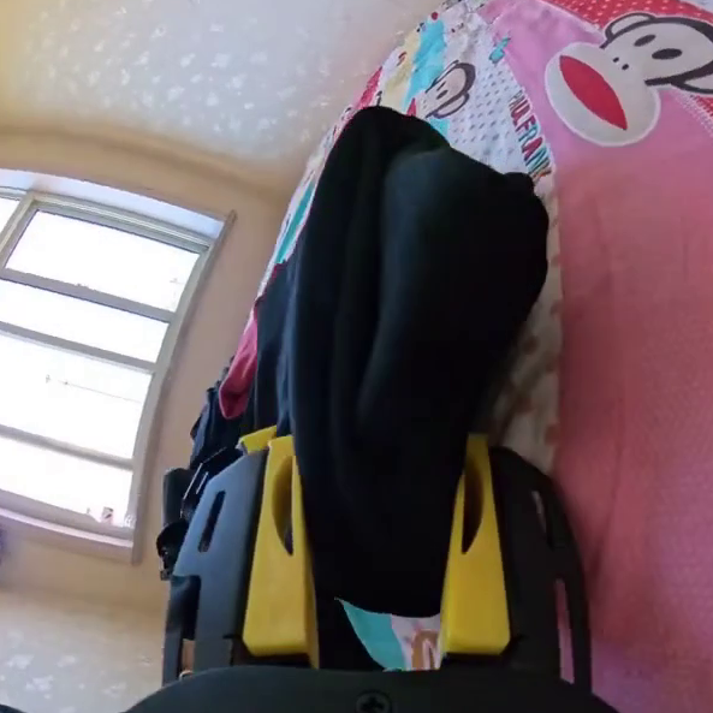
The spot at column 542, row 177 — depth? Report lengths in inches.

8.5

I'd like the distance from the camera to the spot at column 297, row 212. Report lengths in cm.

120.5

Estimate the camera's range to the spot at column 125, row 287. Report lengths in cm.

177.5

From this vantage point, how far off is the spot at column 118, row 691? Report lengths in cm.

56.2

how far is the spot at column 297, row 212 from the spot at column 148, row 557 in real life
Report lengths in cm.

165.6

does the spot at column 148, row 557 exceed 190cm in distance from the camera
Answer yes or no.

No

